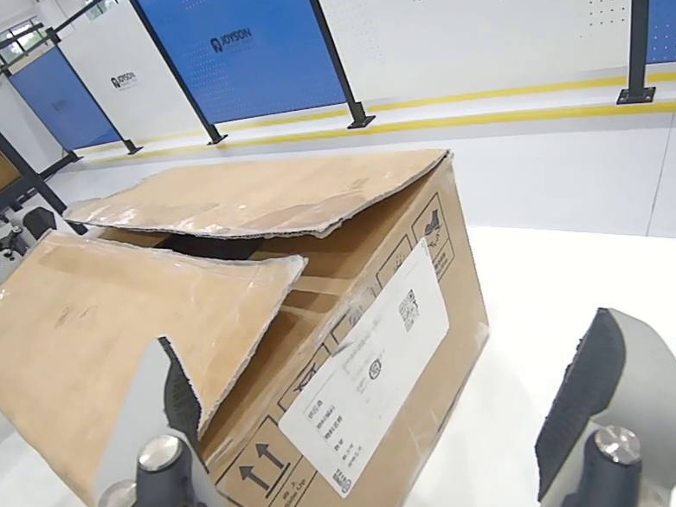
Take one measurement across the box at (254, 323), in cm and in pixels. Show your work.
Physical span ~ 34.0 cm
Edge pixels: (32, 251), (460, 390)
Span in pixels = sqrt((460 - 32)**2 + (390 - 251)**2) = 450 px
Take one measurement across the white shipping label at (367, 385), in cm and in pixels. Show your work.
Physical span ~ 11.8 cm
Edge pixels: (310, 462), (440, 289)
Span in pixels = sqrt((440 - 310)**2 + (462 - 289)**2) = 216 px
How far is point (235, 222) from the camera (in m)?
0.22
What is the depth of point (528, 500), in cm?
26.0
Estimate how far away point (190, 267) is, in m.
0.21
